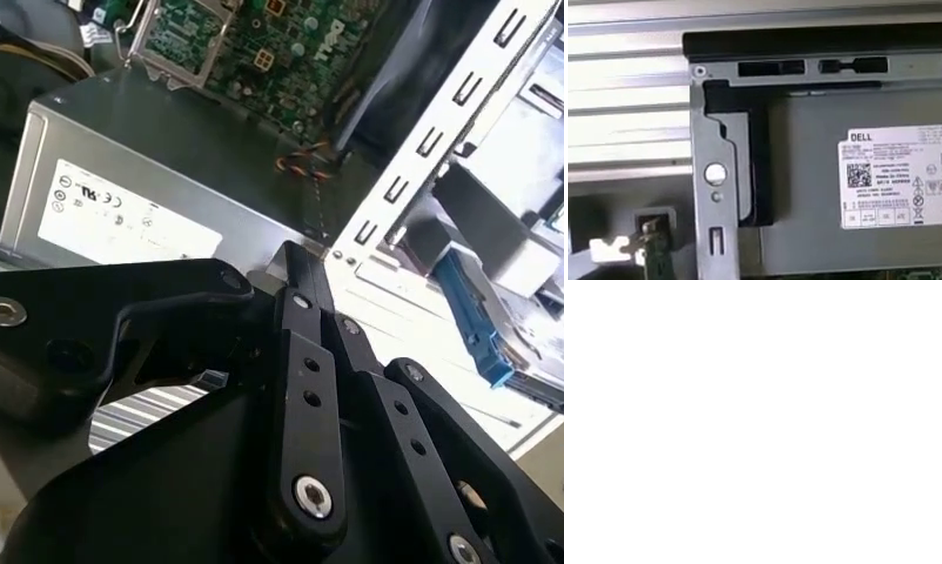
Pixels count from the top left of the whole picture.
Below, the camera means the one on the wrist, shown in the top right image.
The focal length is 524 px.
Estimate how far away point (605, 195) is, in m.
0.374
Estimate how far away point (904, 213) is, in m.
0.225
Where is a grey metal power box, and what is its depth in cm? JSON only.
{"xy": [907, 186], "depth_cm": 22.4}
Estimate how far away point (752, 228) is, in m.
0.223
